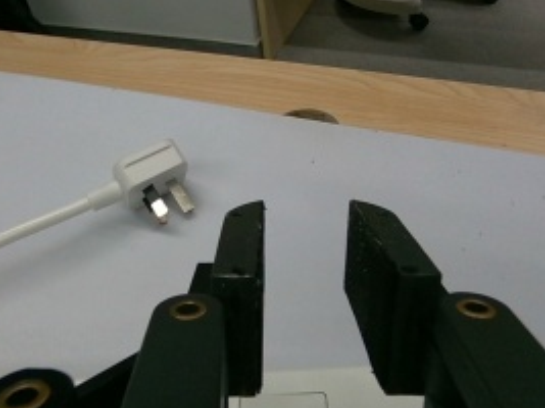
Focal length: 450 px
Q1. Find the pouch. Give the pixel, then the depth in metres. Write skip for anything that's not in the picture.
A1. skip

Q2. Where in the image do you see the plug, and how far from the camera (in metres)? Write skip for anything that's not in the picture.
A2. (152, 182), 0.231 m

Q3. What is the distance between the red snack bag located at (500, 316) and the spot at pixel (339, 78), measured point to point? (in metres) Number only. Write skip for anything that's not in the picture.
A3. skip

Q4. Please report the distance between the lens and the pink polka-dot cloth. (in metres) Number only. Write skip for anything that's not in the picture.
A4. skip

